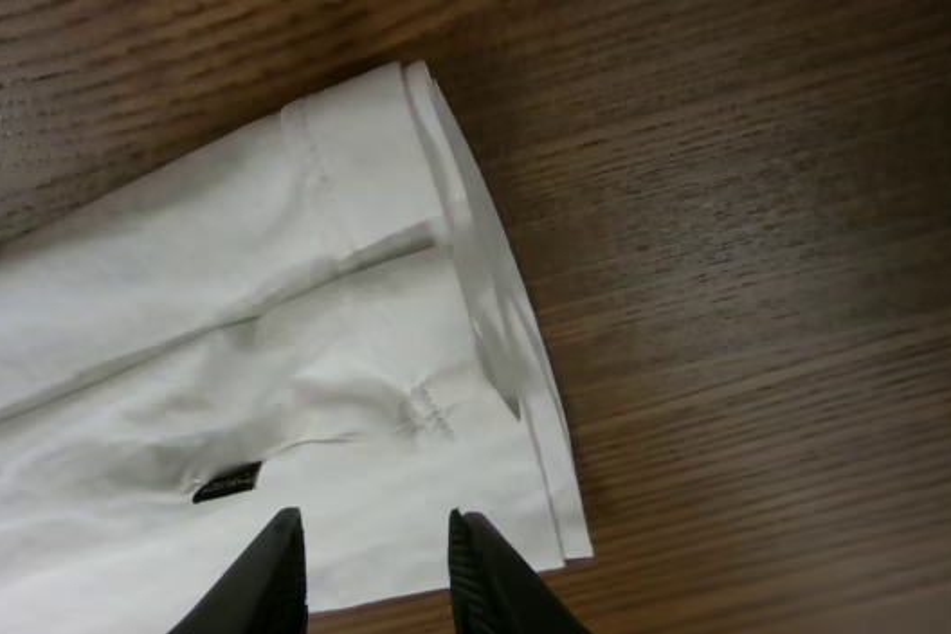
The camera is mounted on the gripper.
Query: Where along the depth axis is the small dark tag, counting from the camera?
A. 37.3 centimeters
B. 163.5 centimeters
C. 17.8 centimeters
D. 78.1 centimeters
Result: C
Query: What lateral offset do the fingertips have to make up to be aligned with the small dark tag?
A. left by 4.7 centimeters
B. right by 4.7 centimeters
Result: A
